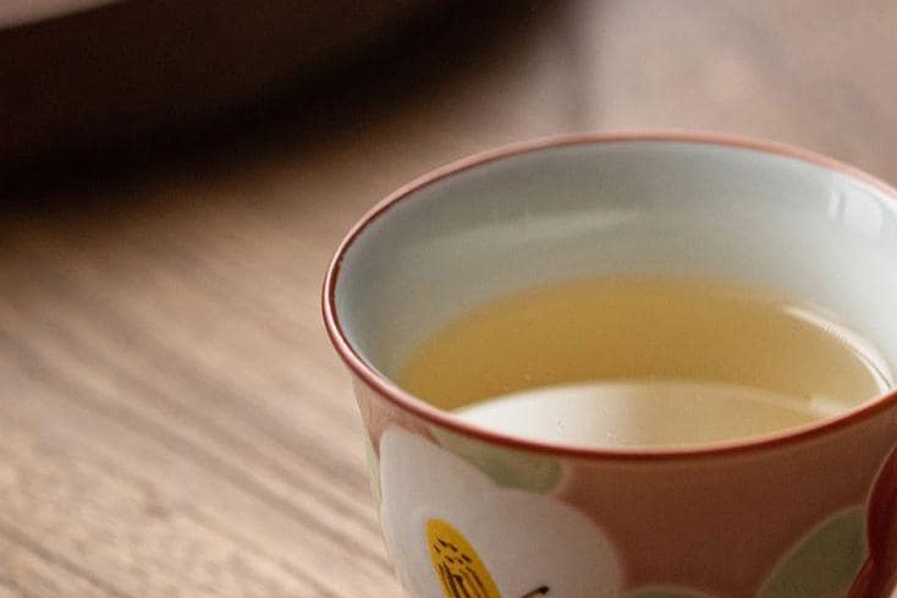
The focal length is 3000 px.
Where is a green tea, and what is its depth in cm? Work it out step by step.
Location: (644, 362)
Endpoints: (406, 362), (882, 362)
Apparent size = 882 - 406 = 476 px
Physical size ≈ 6.7 cm
Distance = focal length × physical size / apparent size = 3000 × 6.7 / 476 = 42.2 cm
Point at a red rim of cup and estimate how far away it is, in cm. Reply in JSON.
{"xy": [645, 454], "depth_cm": 37.3}
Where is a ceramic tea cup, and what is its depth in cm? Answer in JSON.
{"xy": [651, 528], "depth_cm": 38.0}
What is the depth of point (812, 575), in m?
0.392
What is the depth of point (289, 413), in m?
0.497
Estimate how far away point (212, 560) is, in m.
0.462
